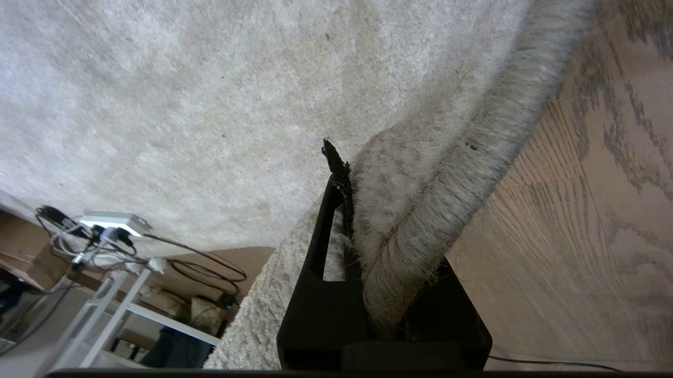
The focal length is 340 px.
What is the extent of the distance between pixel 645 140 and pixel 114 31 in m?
0.521

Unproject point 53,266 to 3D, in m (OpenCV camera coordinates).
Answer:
(-1.209, 0.286, 1.450)

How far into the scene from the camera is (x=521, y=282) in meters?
0.493

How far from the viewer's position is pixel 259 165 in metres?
0.512

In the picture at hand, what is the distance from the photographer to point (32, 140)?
685 millimetres

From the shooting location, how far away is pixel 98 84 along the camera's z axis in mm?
471

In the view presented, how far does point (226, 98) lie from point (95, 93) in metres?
0.231

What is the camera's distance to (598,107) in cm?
25.1

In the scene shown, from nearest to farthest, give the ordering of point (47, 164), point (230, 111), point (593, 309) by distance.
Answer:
point (230, 111) → point (593, 309) → point (47, 164)

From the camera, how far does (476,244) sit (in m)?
0.446

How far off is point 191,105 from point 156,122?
0.313 ft

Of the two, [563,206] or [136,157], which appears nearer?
[563,206]

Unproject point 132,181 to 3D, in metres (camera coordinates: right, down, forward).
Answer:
(-0.427, -0.038, 0.708)

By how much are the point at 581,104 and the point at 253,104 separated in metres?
0.324

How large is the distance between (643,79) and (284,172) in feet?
1.314

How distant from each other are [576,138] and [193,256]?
3.478 ft

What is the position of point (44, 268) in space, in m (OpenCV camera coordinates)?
(-1.218, 0.286, 1.417)

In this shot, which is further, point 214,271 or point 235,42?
point 214,271

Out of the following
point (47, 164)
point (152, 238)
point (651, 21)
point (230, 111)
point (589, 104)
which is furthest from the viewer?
point (152, 238)

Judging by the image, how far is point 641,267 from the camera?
0.398 m

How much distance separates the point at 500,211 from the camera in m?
0.380

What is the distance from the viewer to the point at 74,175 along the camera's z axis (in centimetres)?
77.6

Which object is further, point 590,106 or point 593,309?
point 593,309
